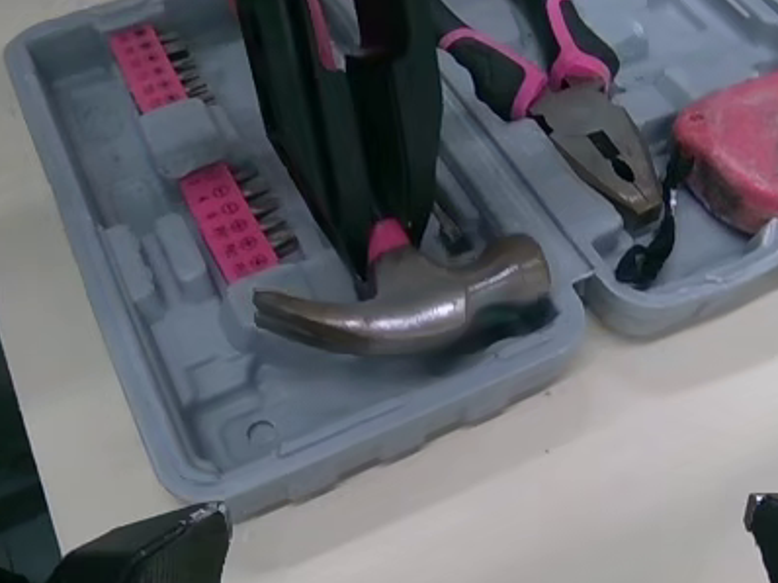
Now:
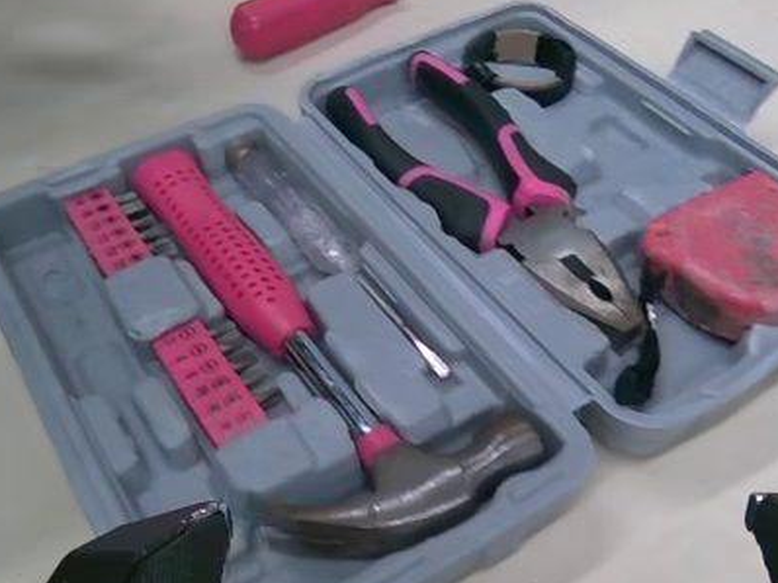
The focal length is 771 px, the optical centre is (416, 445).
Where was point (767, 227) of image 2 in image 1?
out of view
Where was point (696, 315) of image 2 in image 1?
[718, 206]
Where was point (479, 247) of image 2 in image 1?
[509, 115]
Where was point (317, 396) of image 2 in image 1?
[330, 247]
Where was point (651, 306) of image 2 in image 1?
[674, 192]
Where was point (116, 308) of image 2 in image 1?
[149, 145]
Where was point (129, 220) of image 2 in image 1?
[170, 59]
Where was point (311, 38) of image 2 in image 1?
out of view
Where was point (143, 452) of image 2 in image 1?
[160, 283]
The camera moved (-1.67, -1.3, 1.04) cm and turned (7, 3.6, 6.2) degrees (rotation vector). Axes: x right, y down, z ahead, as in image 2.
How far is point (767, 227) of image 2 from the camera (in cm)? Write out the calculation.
Same point in image 1: out of view, so can't triangulate
Estimated depth ≈ 24.4 cm
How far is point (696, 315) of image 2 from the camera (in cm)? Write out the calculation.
Same point in image 1: (718, 206)
Lens distortion: small
With the camera's turn undone = (718, 206) rotated by (-7, -3.6, -6.2) degrees = (634, 283)
Parallax in x = 634 - 696 = -62 px
Pixels from centre = 634 - 416 = 218 px
Depth = (focal length * move right - pixels from centre * move ahead) / parallax = (771 * (-1.67) - 218 * 1.04) / (-62) = (-1287.57 - 226.72) / (-62) = -1514.29 / (-62) = 24.4 cm
